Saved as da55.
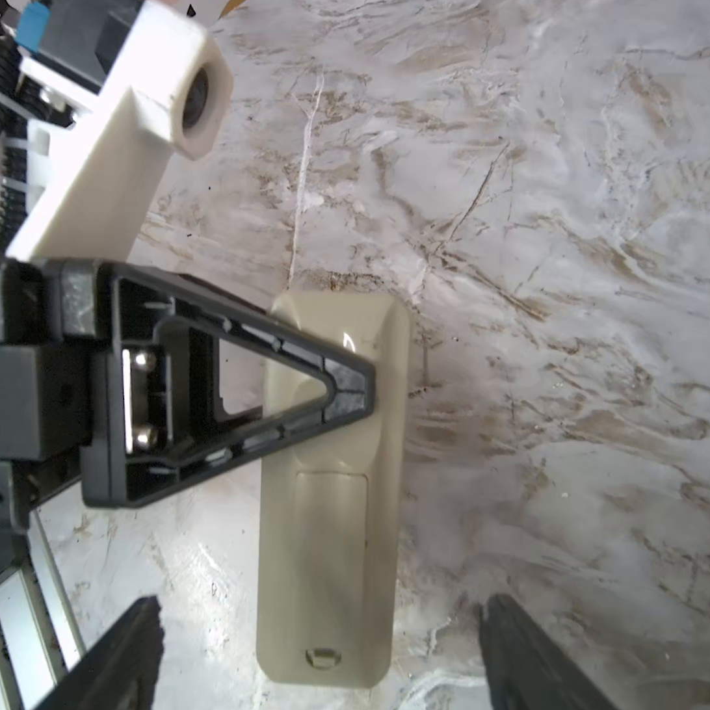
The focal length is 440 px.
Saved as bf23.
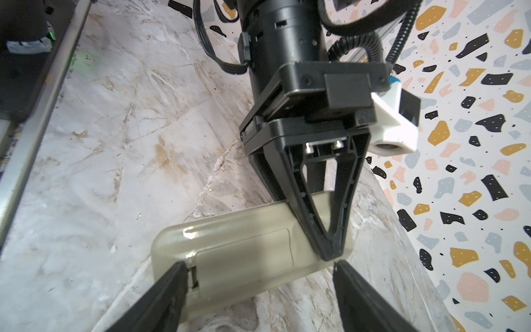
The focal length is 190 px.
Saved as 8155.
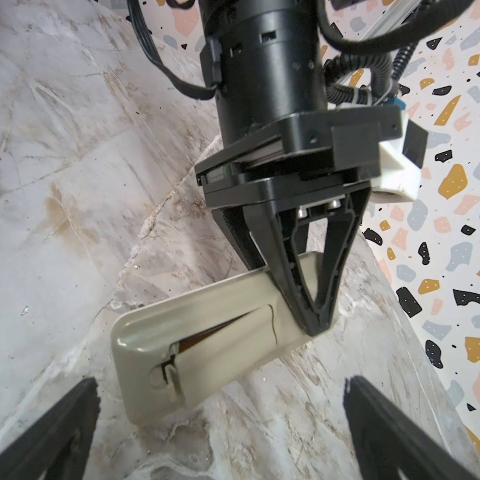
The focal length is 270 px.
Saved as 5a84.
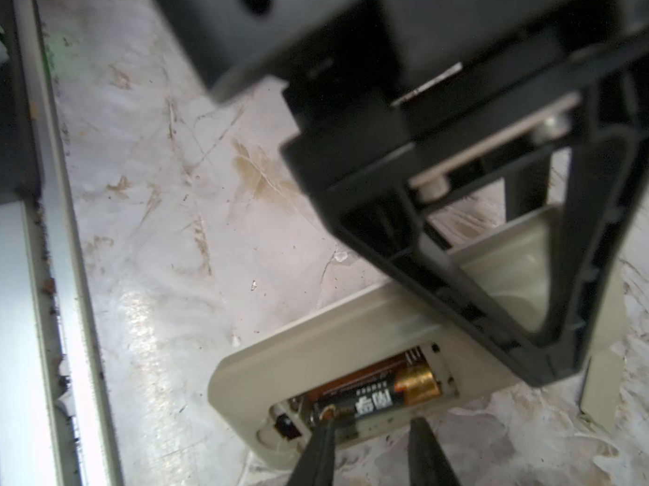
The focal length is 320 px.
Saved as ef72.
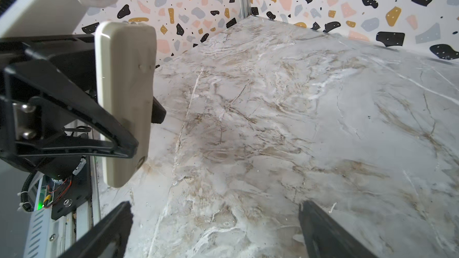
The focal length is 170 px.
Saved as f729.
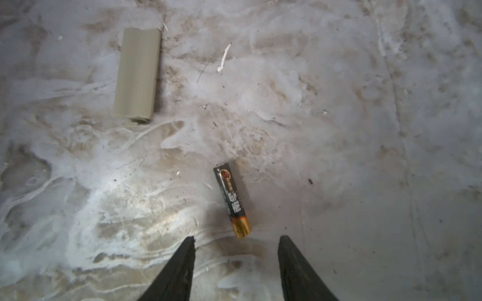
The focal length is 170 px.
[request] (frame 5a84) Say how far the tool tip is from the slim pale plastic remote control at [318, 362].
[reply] about 0.025 m
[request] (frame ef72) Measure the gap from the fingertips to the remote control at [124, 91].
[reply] about 0.092 m
